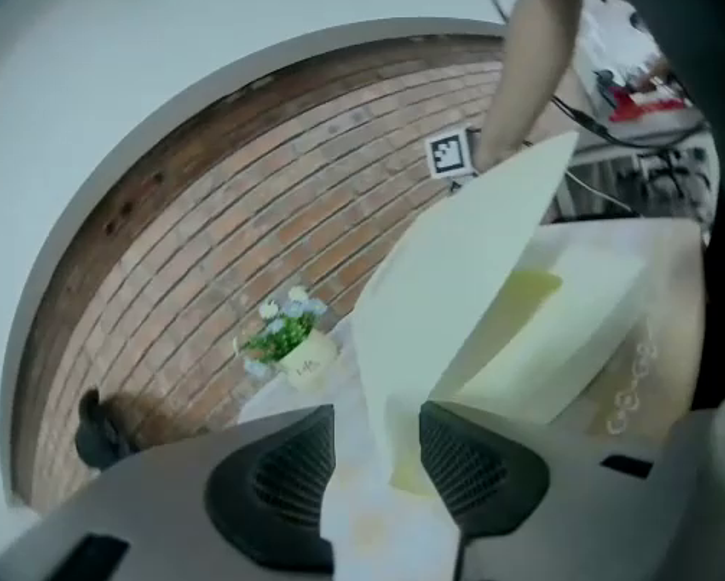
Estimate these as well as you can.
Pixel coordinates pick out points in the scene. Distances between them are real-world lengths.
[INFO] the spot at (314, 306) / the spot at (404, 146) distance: 55 cm.
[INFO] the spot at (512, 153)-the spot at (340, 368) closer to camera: The spot at (512, 153).
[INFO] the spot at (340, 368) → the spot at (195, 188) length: 56 cm.
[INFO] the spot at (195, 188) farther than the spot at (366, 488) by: 29 cm.
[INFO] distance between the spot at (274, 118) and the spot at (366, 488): 77 cm.
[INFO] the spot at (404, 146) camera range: 59 cm.
